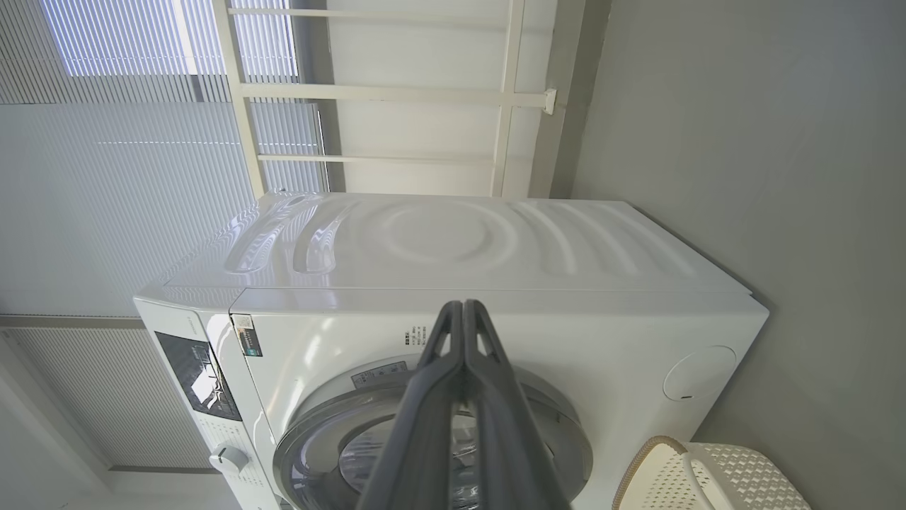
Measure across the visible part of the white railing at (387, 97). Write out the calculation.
Real size ≈ 87.1 cm
Edges: (232, 99), (555, 96)
Apparent size = sqrt((555 - 232)^2 + (99 - 96)^2) = 323 px
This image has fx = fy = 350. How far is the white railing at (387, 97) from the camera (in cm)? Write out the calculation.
Distance = focal length * real size / apparent size = 350 * 87.1 / 323 = 94.4 cm
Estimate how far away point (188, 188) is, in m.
1.087
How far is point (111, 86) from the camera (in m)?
0.949
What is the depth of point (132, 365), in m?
1.393
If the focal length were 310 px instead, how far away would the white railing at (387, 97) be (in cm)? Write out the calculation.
Distance = focal length * real size / apparent size = 310 * 87.1 / 323 = 83.6 cm
